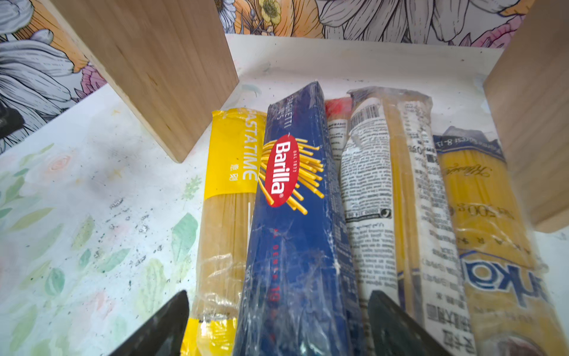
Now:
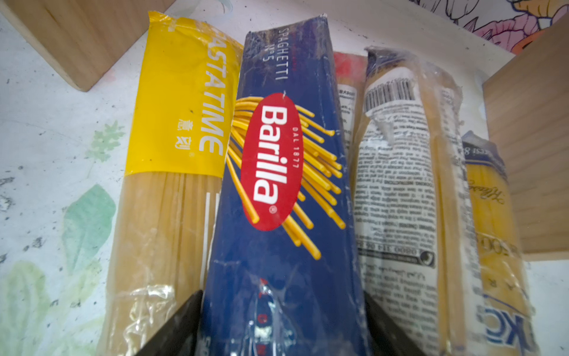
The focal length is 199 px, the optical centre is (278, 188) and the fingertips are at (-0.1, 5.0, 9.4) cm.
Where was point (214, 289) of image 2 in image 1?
[252, 244]
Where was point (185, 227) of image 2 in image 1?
[237, 222]
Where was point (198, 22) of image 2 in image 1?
[239, 109]
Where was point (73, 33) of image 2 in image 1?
[177, 133]
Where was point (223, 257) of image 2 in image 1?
[256, 227]
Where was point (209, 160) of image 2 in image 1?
[249, 184]
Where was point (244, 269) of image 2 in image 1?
[266, 227]
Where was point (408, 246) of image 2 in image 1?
[373, 208]
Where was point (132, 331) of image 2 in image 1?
[211, 277]
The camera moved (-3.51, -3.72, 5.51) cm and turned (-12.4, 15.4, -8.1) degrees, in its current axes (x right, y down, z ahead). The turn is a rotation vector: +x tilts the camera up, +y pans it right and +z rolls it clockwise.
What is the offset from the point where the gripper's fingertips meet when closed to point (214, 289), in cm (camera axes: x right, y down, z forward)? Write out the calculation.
In image 1: (252, 244)
Lens distortion: small
Without the rotation = (252, 244) rotated by (12.4, -15.4, 8.1) degrees = (191, 194)
Shift in y = 194 - 289 = -95 px
Pixels from centre = 194 - 188 = 6 px
Depth = (focal length × move down - pixels from centre × move ahead) / shift = (199 × (-3.72) - 6 × 5.51) / (-95) = (-740.28 - 33.06) / (-95) = -773.34 / (-95) = 8.1 cm
Right of the camera ≈ -2.6 cm
Down from the camera ≈ 3.8 cm
Offset = (right, down, depth) - fingertips = (-2.6, 3.8, 8.1) - (-0.1, 5.0, 9.4) = (-2.5, -1.2, -1.3) cm
Between the fingers? maybe
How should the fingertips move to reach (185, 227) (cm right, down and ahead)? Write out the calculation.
In image 1: (237, 222)
Lens distortion: small
Without the rotation = (237, 222) rotated by (12.4, -15.4, 8.1) degrees = (175, 169)
Shift in y = 169 - 227 = -58 px
Pixels from centre = 169 - 188 = -19 px
Depth = (focal length × move down - pixels from centre × move ahead) / shift = (199 × (-3.72) - (-19) × 5.51) / (-58) = (-740.28 - (-104.69)) / (-58) = -635.59 / (-58) = 11.0 cm
Right of the camera = (x - centre x) × depth / focal length = (185 - 278) × 11.0 / 199 = -5.1 cm
Down from the camera = (y - centre y) × depth / focal length = (227 - 188) × 11.0 / 199 = 2.2 cm
Offset = (right, down, depth) - fingertips = (-5.1, 2.2, 11.0) - (-0.1, 5.0, 9.4) = (-5.0, -2.8, 1.6) cm
Between the fingers? no
